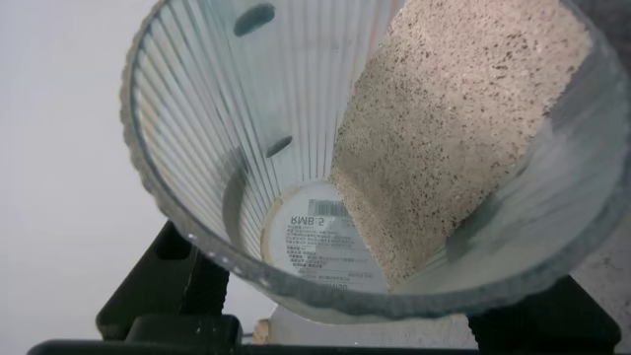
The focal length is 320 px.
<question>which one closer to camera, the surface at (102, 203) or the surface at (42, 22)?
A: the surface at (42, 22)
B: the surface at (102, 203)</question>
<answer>A</answer>
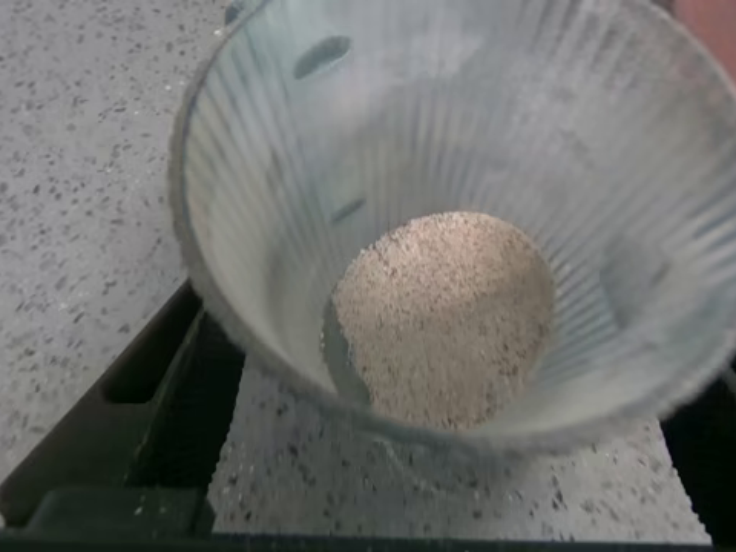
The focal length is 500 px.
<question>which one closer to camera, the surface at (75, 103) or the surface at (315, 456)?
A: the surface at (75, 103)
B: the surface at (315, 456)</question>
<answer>B</answer>
